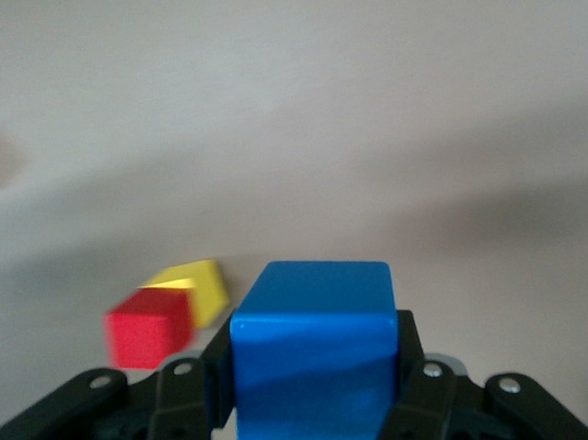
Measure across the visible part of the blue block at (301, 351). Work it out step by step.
Real span: about 4.9 cm
Opposite edges: (233, 351), (397, 351)
Span in the image = 397 - 233 = 164 px
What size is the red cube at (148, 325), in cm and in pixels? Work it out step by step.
Real span: about 6.9 cm
Opposite edges: (148, 288), (148, 368)
Span in the image = 368 - 288 = 80 px
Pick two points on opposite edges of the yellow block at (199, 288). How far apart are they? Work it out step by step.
Real span: about 6.7 cm
Opposite edges: (170, 266), (223, 307)
Span in the image = sqrt((223 - 170)^2 + (307 - 266)^2) = 67 px
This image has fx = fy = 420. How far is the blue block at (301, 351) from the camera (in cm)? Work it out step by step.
Depth = focal length * real span / span in the image = 420 * 4.9 / 164 = 12.5 cm
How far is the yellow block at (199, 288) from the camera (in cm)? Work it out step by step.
Depth = focal length * real span / span in the image = 420 * 6.7 / 67 = 42.0 cm
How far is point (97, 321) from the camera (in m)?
0.45
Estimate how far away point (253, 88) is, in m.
0.38
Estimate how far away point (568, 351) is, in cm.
39.8
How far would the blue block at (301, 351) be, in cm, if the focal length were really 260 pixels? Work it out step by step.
Depth = focal length * real span / span in the image = 260 * 4.9 / 164 = 7.8 cm
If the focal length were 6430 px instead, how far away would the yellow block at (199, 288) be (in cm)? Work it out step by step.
Depth = focal length * real span / span in the image = 6430 * 6.7 / 67 = 643.0 cm
